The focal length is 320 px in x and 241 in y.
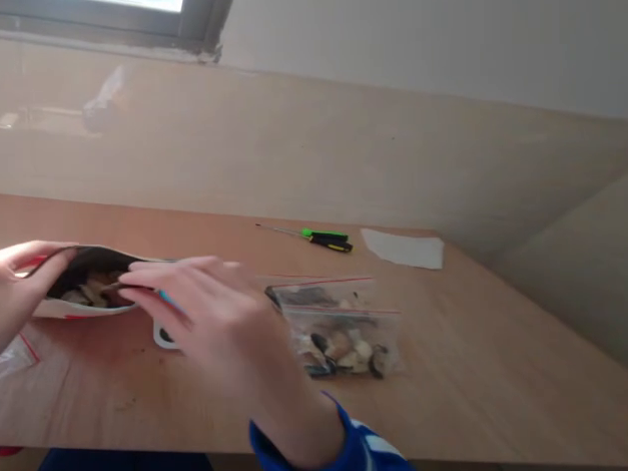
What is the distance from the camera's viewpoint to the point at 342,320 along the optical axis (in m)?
0.502

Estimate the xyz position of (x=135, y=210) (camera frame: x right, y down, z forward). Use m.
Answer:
(-0.347, -0.064, 0.588)

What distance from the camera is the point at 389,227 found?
2.896ft

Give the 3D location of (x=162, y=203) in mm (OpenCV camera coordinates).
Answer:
(-303, -87, 628)

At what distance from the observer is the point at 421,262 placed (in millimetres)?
801

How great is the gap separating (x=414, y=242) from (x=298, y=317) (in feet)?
1.551

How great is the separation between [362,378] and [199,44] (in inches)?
25.57

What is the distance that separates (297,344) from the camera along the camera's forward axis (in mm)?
438

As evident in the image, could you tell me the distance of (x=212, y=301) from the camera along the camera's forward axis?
0.545 ft

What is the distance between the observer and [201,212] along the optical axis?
66.8 centimetres

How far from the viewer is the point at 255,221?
2.340 feet

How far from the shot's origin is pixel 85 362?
0.311 meters

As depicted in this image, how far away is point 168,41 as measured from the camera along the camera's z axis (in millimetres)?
425

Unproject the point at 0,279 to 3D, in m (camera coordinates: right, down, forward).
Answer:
(-0.178, 0.040, 0.140)
